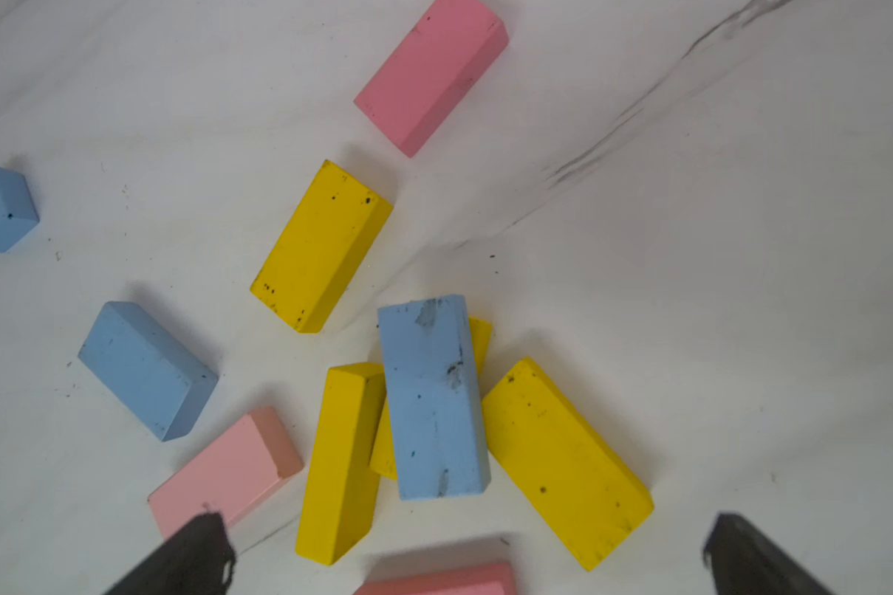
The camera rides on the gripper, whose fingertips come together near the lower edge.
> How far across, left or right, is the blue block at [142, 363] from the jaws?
6 inches to the left, roughly.
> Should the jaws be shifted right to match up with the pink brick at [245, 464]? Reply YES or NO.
NO
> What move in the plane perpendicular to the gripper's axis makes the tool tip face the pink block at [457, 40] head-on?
Slide 0 inches to the left and 3 inches up.
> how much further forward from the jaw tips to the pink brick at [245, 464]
Approx. 3 inches.
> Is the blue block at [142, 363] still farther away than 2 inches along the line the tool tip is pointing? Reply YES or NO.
YES
